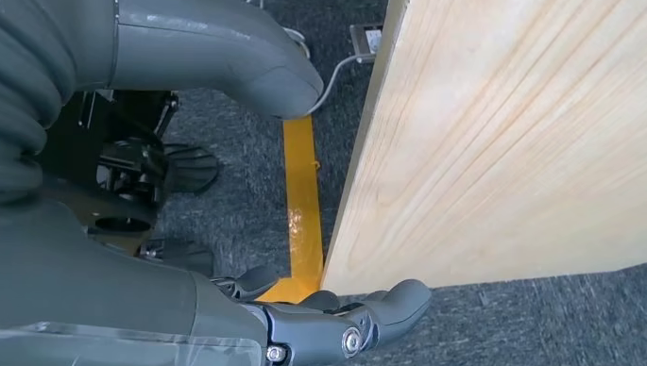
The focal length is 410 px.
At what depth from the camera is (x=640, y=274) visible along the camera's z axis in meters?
0.772

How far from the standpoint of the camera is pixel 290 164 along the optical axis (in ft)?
2.618

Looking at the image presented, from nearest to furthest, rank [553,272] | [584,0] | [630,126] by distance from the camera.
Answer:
1. [584,0]
2. [630,126]
3. [553,272]

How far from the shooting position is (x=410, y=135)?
8.62 inches

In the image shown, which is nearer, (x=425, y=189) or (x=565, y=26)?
(x=565, y=26)

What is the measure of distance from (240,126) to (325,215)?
247 mm

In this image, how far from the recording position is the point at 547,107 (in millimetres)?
207

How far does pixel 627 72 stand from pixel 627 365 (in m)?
0.763

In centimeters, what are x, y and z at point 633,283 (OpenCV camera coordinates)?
(58.7, 19.1, 76.5)

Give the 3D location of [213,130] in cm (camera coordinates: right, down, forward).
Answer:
(-21.7, -10.4, 80.6)

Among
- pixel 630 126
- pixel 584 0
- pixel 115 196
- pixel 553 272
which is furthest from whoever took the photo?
pixel 553 272

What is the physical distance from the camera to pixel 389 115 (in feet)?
0.650

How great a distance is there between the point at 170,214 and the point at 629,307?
2.845 ft

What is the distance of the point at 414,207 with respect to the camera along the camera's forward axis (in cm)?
32.6

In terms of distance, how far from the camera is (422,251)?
1.552 ft

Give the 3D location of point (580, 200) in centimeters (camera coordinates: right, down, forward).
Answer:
(22.7, 1.6, 35.9)

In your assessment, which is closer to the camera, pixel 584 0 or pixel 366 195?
pixel 584 0

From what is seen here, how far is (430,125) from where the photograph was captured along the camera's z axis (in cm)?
21.1

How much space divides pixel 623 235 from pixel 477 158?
38.6cm

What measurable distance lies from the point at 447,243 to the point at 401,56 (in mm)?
334

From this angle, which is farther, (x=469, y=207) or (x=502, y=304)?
(x=502, y=304)

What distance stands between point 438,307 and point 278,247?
0.997 ft

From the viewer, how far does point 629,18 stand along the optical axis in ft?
0.501
